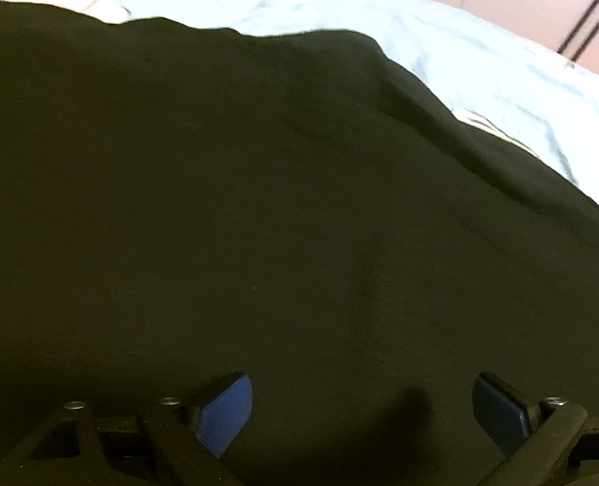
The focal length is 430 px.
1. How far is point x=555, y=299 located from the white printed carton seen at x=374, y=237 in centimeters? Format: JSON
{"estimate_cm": null}
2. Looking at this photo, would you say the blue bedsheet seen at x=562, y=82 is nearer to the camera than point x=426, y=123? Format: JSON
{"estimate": false}
